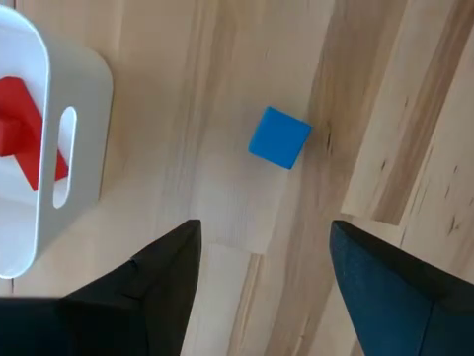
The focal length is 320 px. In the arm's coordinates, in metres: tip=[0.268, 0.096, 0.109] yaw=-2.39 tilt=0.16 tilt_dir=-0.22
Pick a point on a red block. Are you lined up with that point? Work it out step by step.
Red block: at (6, 97)
Spot straight below the gripper: (273, 170)
Error right in the picture ≈ -0.181 m
Error up in the picture ≈ 0.053 m
Picture right, in the arm's axes = (cos(yaw), sin(yaw)) = (cos(-2.39), sin(-2.39)) = (-0.731, -0.683)
Picture up, in the arm's axes = (-sin(yaw), cos(yaw)) = (0.683, -0.731)
Move = error right · picture right + error up · picture up = -0.181 · (-0.731, -0.683) + 0.053 · (0.683, -0.731) = (0.169, 0.085) m
Goal = tip + move = (0.268, 0.096) + (0.169, 0.085) = (0.437, 0.181) m
Length of the move = √(0.169² + 0.085²) = 0.189 m
Lined up (within 0.02 m)? 0.189 ≥ 0.02, so no
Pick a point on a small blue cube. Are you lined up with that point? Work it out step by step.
Small blue cube: at (282, 133)
Spot straight below the gripper: (273, 170)
Error right in the picture ≈ 0.006 m
Error up in the picture ≈ 0.029 m
Picture right, in the arm's axes = (cos(yaw), sin(yaw)) = (cos(-2.39), sin(-2.39)) = (-0.731, -0.683)
Picture up, in the arm's axes = (-sin(yaw), cos(yaw)) = (0.683, -0.731)
Move = error right · picture right + error up · picture up = 0.006 · (-0.731, -0.683) + 0.029 · (0.683, -0.731) = (0.015, -0.025) m
Goal = tip + move = (0.268, 0.096) + (0.015, -0.025) = (0.283, 0.071) m
Length of the move = √(0.015² + (-0.025)²) = 0.029 m
Lined up (within 0.02 m)? 0.029 ≥ 0.02, so no
